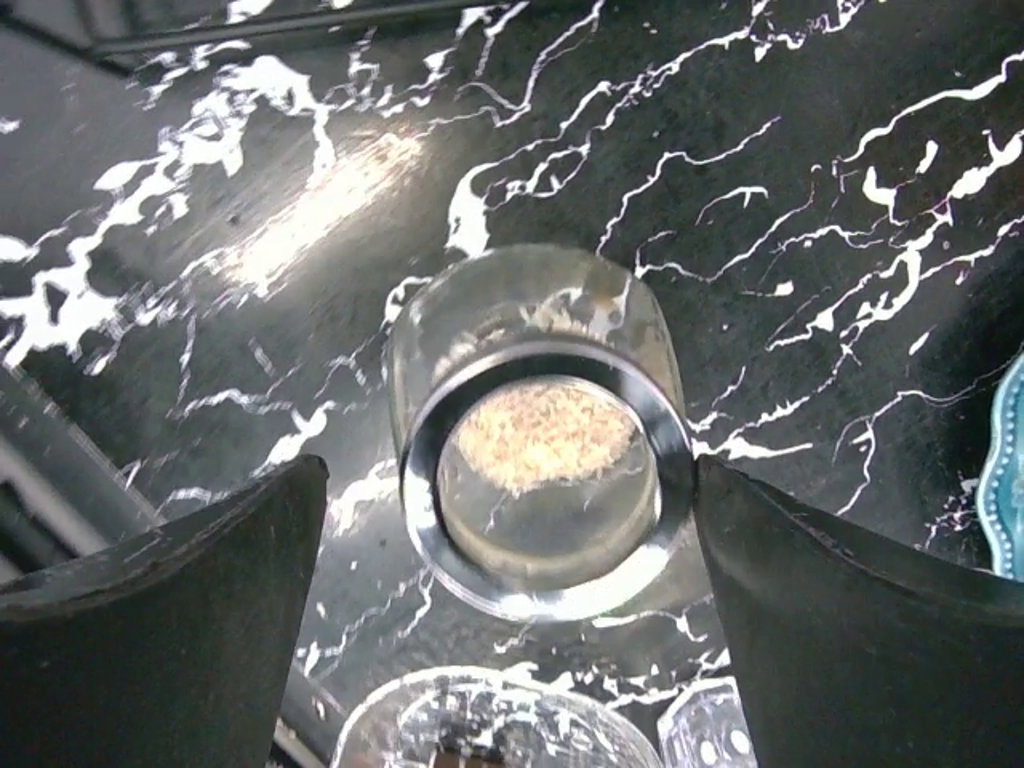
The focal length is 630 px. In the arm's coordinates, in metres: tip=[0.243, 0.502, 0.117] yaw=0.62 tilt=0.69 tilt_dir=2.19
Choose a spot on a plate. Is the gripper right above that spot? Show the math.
Plate: at (1000, 487)
Spot straight below the gripper: (515, 396)
Gap right in the image ~ 0.182 m
Gap up in the image ~ -0.033 m
Image right, in the arm's axes = (cos(yaw), sin(yaw)) = (cos(0.62), sin(0.62)) = (0.814, 0.581)
Image up, in the arm's axes = (-sin(yaw), cos(yaw)) = (-0.581, 0.814)
Move = gap right * image right + gap up * image up = 0.182 * (0.814, 0.581) + (-0.033) * (-0.581, 0.814) = (0.167, 0.079) m
Goal = tip + move = (0.243, 0.502) + (0.167, 0.079) = (0.410, 0.581) m
Distance to move = sqrt(0.167**2 + 0.079**2) = 0.185 m
Lined up (within 0.02 m)? 0.185 >= 0.02, so no
